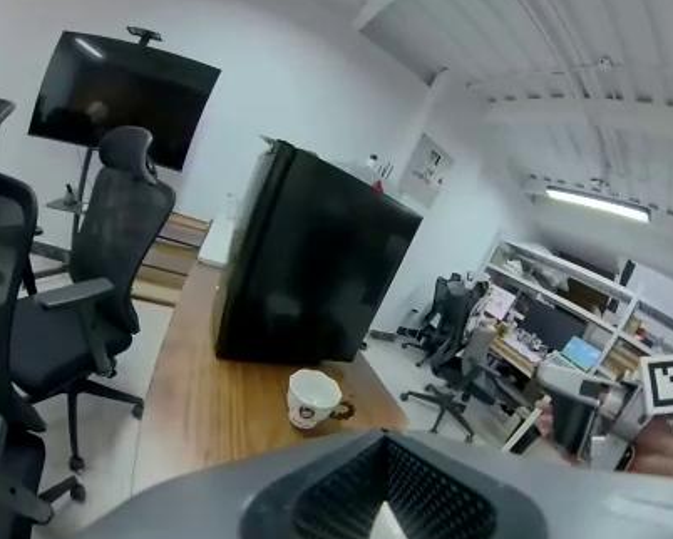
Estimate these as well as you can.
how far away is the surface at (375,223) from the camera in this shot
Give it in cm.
58.2 centimeters.
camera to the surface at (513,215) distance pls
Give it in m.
3.158 meters.
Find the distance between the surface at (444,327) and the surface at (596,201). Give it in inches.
86.5 inches.
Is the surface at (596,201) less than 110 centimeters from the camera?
No.
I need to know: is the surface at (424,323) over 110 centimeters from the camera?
Yes.
